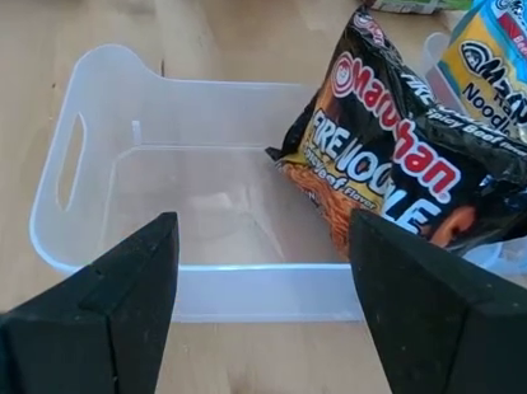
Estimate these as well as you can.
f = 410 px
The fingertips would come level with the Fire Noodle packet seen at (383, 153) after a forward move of 3.1 inches.
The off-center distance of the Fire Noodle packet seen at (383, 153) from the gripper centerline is 2.5 inches right.
